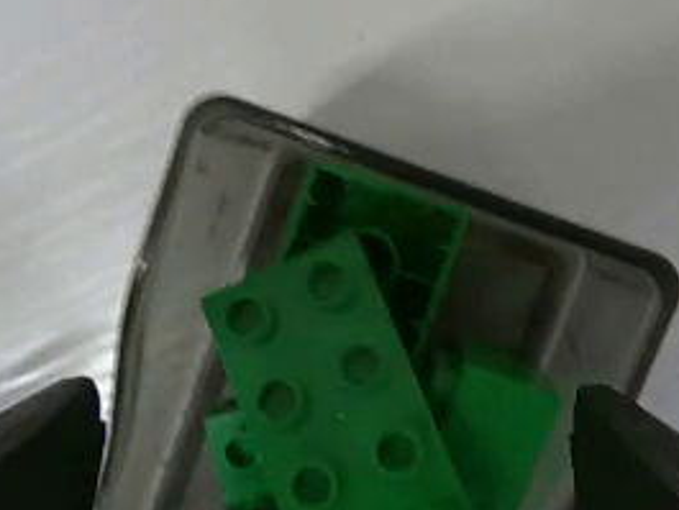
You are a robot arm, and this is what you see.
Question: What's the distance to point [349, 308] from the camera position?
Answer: Around 17.0 cm.

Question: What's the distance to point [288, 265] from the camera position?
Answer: Around 17.0 cm.

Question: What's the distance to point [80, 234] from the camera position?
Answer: Around 22.4 cm.

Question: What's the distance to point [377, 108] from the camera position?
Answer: Around 21.5 cm.

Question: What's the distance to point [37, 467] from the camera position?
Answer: Around 12.4 cm.

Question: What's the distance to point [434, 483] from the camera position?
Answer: Around 17.1 cm.

